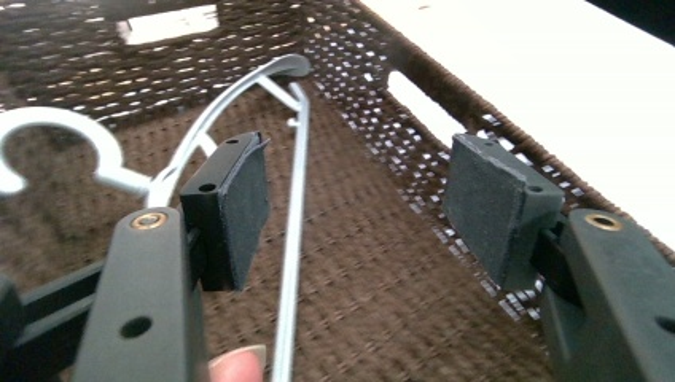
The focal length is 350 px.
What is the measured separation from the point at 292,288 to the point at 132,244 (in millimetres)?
182

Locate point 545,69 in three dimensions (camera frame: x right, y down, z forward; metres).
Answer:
(0.277, -0.163, 0.458)

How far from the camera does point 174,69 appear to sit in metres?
0.319

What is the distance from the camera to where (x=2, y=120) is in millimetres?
219

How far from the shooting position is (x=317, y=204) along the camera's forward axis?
0.288 metres

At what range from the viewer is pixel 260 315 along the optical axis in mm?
229

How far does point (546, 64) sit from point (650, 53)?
8.04 inches

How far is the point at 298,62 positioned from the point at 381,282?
25.2 centimetres

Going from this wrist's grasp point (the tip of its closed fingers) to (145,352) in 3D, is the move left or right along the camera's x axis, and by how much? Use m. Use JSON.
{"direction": "left", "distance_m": 0.032}

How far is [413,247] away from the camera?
0.897ft

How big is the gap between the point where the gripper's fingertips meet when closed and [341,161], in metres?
0.212

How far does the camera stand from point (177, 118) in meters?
0.331

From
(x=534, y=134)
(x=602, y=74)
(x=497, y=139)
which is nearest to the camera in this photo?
(x=497, y=139)

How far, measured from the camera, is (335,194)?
0.296 m

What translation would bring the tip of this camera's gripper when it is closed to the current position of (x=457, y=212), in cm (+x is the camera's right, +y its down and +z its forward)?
(3.5, 1.2, 0.7)

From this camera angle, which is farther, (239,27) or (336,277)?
(239,27)

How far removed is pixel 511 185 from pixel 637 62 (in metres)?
0.602

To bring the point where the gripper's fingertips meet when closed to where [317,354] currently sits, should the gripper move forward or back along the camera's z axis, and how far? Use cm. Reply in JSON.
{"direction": "forward", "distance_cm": 11.2}

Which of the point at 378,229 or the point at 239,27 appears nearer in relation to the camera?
the point at 378,229

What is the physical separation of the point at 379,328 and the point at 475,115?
6.01 inches

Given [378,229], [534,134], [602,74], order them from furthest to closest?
[602,74], [534,134], [378,229]

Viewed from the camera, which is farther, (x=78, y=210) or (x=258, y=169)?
(x=78, y=210)

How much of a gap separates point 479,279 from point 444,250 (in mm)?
33

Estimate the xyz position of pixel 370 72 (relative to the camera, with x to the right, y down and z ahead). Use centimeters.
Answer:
(2.7, -10.0, 29.1)

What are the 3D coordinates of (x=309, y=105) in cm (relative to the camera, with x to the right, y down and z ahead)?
(-2.9, -8.9, 36.0)

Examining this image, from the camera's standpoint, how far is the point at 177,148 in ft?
1.009

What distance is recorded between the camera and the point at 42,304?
65mm
